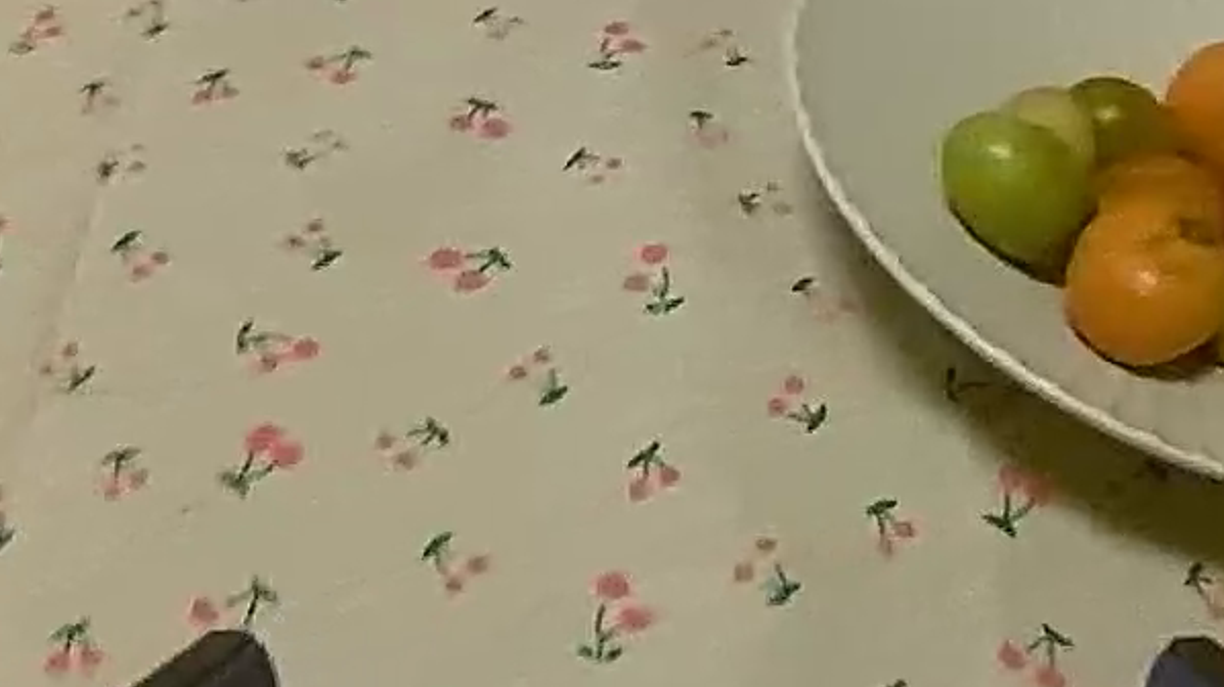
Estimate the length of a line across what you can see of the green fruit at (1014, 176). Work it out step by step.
Actual size ≈ 2.7 cm
Edges: (979, 238), (1043, 129)
Size in pixels = √((1043 - 979)² + (238 - 129)²) = 126 px
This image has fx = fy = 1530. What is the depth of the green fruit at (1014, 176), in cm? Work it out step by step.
Distance from the camera = focal length · actual size / size in pixels = 1530 · 2.7 / 126 = 32.8 cm
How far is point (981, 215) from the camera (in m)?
0.32
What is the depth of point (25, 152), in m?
0.34
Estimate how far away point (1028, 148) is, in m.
0.32
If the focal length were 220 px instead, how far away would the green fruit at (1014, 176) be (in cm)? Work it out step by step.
Distance from the camera = focal length · actual size / size in pixels = 220 · 2.7 / 126 = 4.7 cm
